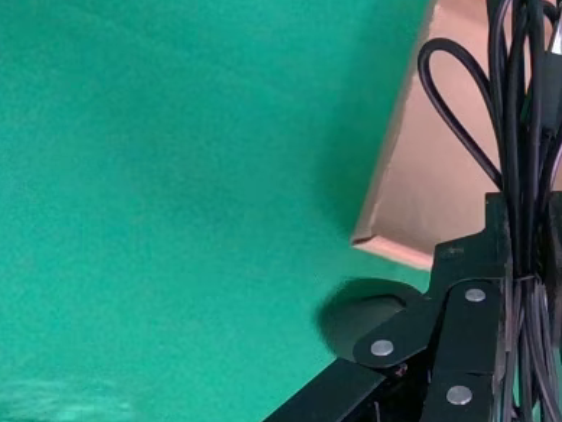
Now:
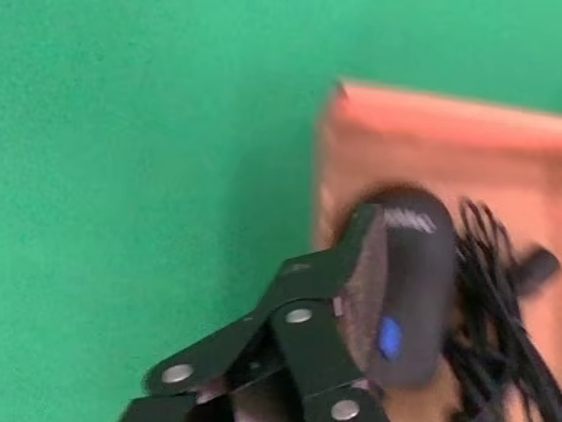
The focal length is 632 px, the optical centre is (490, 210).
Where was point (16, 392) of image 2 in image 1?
[225, 40]
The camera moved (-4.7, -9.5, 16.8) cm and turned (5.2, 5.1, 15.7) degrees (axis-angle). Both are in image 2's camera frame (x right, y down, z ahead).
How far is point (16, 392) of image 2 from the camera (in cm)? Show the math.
Same point in image 1: (225, 40)
Lens distortion: too large to triangulate
Depth ~ 25.8 cm
